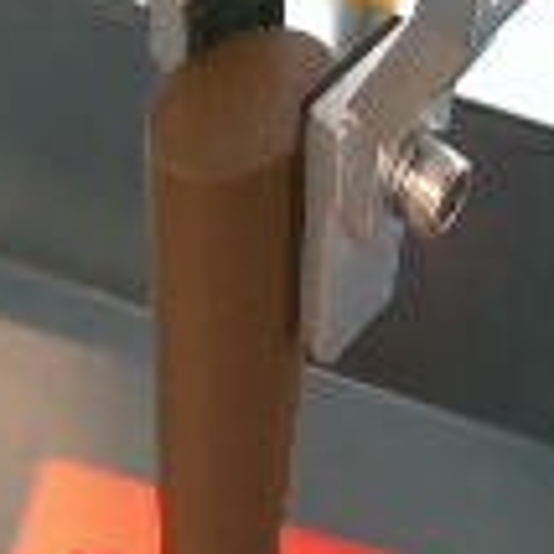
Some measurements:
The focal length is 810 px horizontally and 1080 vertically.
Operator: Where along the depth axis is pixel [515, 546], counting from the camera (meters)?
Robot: 0.467 m.
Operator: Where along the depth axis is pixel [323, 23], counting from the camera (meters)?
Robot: 0.491 m.
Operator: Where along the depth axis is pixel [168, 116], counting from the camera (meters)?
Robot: 0.125 m.
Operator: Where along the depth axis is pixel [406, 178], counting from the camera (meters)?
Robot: 0.116 m.
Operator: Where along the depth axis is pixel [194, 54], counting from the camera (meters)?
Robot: 0.133 m.
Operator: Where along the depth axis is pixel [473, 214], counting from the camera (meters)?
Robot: 0.454 m.
